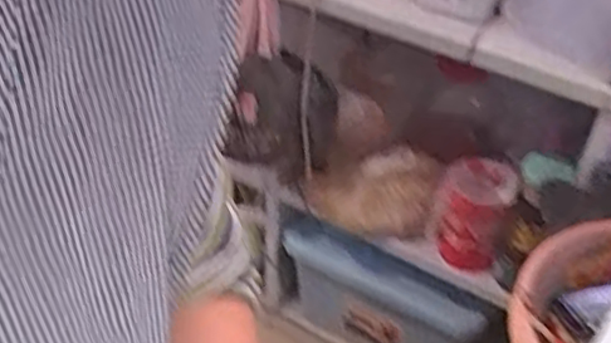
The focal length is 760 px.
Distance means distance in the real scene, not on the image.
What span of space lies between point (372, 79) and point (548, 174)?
426mm

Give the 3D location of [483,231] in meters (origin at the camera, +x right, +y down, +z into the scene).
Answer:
(0.267, 0.090, 1.138)

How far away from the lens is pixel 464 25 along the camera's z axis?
0.976m

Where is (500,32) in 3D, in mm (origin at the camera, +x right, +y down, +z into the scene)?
(247, -176, 959)

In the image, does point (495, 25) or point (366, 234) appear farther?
point (366, 234)

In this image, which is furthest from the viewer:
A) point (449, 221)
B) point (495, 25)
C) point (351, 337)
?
point (351, 337)

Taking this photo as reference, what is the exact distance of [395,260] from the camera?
1.386 meters

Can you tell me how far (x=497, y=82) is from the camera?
3.747 ft

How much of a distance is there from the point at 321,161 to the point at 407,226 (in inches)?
6.92

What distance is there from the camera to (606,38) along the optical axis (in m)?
0.831

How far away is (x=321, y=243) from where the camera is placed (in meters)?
1.464

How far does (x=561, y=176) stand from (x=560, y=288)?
164mm

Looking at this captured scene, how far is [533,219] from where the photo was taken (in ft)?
3.582

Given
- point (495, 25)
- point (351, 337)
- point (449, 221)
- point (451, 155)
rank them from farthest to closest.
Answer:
point (351, 337)
point (451, 155)
point (449, 221)
point (495, 25)

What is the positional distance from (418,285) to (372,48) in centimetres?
43.6

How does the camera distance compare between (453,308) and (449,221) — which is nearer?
(449,221)

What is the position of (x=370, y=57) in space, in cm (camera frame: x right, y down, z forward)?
(11.7, -20.7, 137.3)

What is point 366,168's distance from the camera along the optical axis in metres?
1.249

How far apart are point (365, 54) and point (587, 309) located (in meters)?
0.669

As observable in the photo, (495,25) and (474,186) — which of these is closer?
(495,25)

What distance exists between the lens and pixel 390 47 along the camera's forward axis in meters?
1.331

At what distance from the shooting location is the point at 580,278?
911 mm

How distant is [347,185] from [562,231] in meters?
0.377
